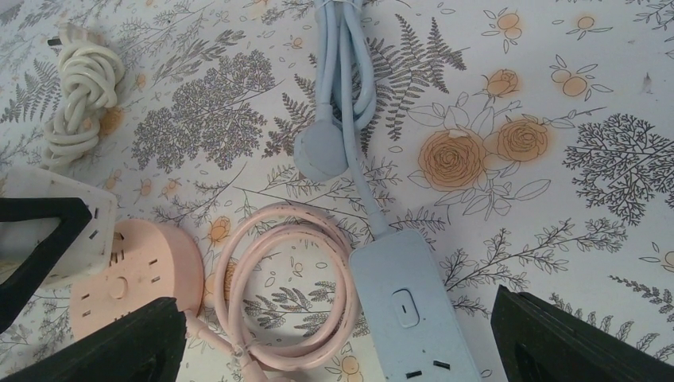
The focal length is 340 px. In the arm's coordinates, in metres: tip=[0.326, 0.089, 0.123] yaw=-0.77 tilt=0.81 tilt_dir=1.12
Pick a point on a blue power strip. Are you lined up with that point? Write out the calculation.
Blue power strip: at (405, 310)
Where the gripper would land if it went straight down: (400, 311)
Offset right in the picture ≈ 0.002 m
Offset up in the picture ≈ 0.001 m
Picture right, in the arm's axes = (cos(yaw), sin(yaw)) = (cos(-0.77), sin(-0.77)) = (0.718, -0.696)
Picture up, in the arm's axes = (-sin(yaw), cos(yaw)) = (0.696, 0.718)
Move = offset right × picture right + offset up × picture up = 0.002 × (0.718, -0.696) + 0.001 × (0.696, 0.718) = (0.002, -0.001) m
Goal = tip + move = (0.326, 0.089) + (0.002, -0.001) = (0.328, 0.088) m
Length of the move = √(0.002² + (-0.001)²) = 0.002 m
Lined up (within 0.02 m)? 0.002 < 0.02, so yes
